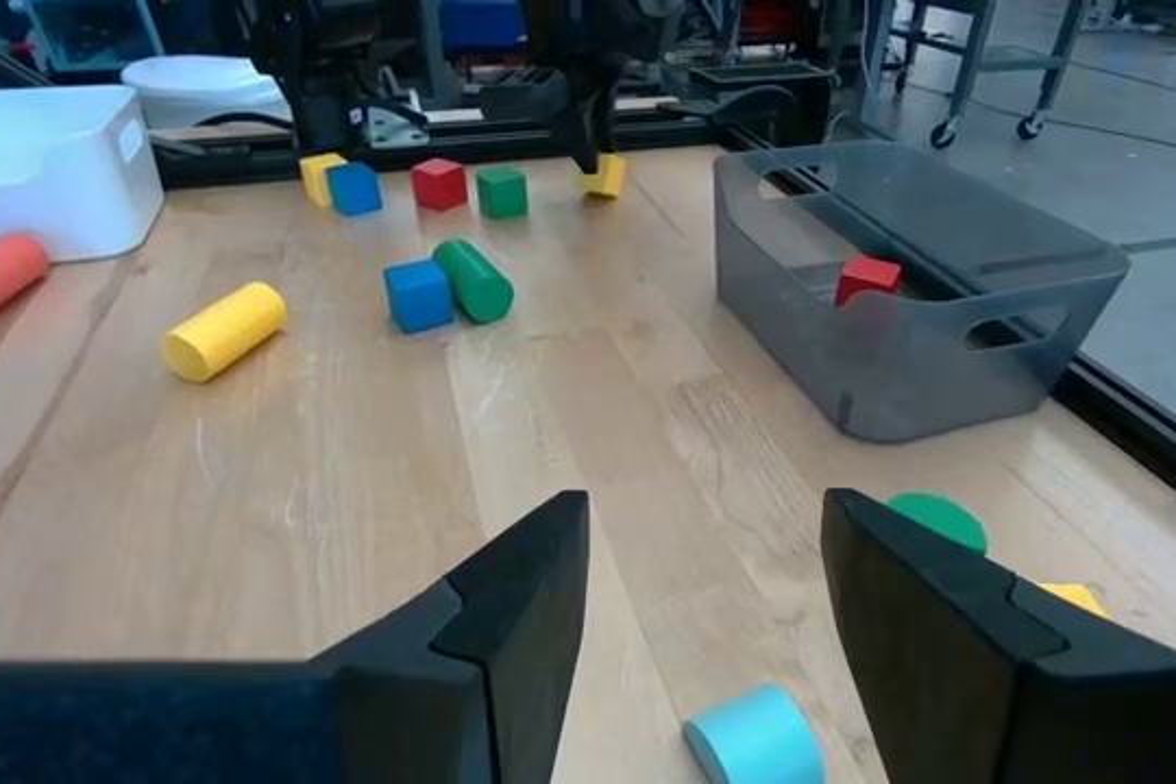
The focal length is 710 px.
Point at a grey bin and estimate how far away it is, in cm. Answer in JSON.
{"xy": [913, 369], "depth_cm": 30.9}
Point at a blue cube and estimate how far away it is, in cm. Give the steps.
Pixel: (414, 282)
Endpoints: (412, 264), (426, 328)
Apparent size = √((426 - 412)² + (328 - 264)²) = 66 px
Real size ≈ 3.7 cm
Depth = focal length × real size / apparent size = 710 × 3.7 / 66 = 39.8 cm
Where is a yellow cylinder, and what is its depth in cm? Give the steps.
Pixel: (216, 336)
Endpoints: (171, 367), (280, 295)
Apparent size = √((280 - 171)² + (367 - 295)²) = 131 px
Real size ≈ 6.7 cm
Depth = focal length × real size / apparent size = 710 × 6.7 / 131 = 36.3 cm
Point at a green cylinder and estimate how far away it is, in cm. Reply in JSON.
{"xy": [484, 292], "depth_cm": 40.8}
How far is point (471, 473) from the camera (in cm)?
31.7
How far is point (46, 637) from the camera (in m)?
0.24
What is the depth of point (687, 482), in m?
0.32
